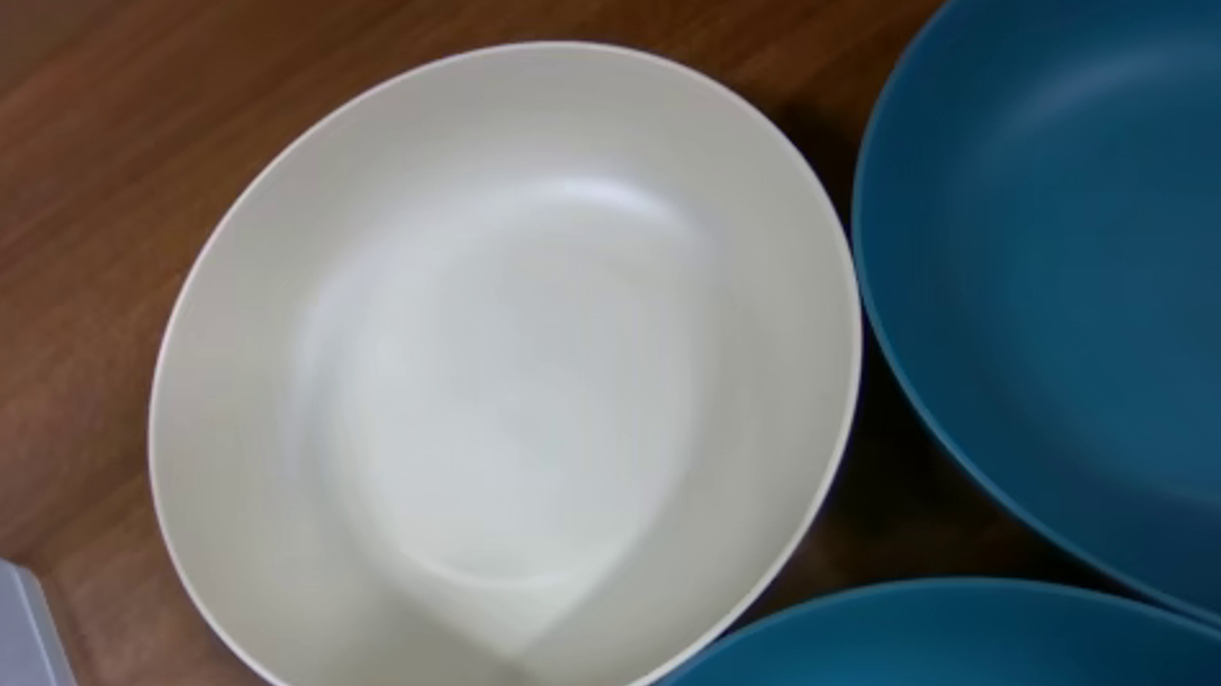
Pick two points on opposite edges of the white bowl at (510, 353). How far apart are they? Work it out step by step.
True size ≈ 20.2 cm
Edges: (239, 655), (769, 124)
Size in pixels = √((769 - 239)² + (655 - 124)²) = 750 px
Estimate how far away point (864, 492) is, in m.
0.23
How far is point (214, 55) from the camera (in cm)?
37.0
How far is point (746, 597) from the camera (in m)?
0.18
